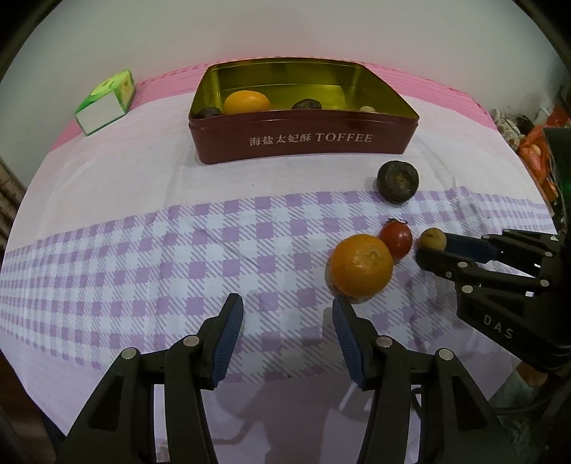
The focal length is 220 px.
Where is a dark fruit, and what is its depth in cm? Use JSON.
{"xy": [397, 177], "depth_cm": 17.0}
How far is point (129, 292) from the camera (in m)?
0.138
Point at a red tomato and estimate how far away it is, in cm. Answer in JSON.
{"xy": [395, 234], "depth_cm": 14.4}
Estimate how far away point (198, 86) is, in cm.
18.7
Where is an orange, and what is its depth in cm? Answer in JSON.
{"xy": [361, 261], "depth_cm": 12.5}
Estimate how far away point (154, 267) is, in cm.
14.8
